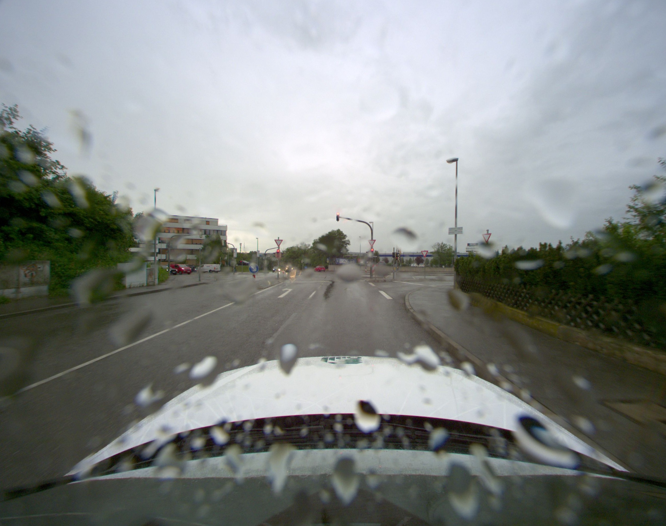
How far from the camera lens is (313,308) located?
8.42m

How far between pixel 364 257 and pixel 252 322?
16.5 meters

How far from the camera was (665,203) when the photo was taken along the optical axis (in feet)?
17.5

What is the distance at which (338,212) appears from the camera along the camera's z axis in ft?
82.1

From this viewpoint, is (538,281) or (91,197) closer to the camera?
(538,281)

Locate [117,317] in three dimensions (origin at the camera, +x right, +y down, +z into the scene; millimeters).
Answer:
(-6245, 1565, 7410)

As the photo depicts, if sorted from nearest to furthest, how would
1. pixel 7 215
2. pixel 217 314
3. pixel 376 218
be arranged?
pixel 217 314, pixel 7 215, pixel 376 218

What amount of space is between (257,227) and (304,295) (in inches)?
580

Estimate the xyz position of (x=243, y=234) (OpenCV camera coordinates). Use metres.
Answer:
(-5.64, -1.80, 15.94)

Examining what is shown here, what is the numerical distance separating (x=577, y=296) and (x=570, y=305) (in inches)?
7.9

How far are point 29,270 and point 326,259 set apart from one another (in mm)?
62876

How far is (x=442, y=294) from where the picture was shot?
457 inches

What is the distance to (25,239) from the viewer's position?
42.5 ft

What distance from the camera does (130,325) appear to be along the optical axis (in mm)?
6498

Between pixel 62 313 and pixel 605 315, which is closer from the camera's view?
pixel 605 315

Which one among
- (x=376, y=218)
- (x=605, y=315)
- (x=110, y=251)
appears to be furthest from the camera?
(x=376, y=218)

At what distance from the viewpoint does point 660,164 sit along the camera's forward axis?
5319 millimetres

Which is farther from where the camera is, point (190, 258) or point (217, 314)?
point (190, 258)

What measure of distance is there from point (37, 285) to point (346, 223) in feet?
68.3

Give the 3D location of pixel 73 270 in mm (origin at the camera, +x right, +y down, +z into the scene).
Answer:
(-13043, 345, 12861)

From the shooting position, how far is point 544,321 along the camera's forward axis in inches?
187

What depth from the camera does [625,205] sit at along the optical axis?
5961 mm

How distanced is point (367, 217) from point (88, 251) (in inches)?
863
